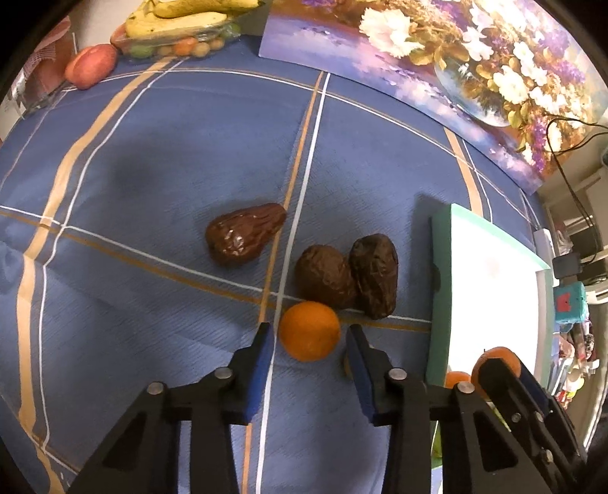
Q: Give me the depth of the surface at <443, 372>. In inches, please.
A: 5.4in
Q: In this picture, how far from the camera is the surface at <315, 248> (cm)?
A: 13.8cm
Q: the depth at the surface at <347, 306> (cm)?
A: 14.5cm
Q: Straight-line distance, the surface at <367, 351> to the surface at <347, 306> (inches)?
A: 2.1in
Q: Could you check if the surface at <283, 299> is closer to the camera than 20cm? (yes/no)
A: yes
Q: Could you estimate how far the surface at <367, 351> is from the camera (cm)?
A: 9.3cm
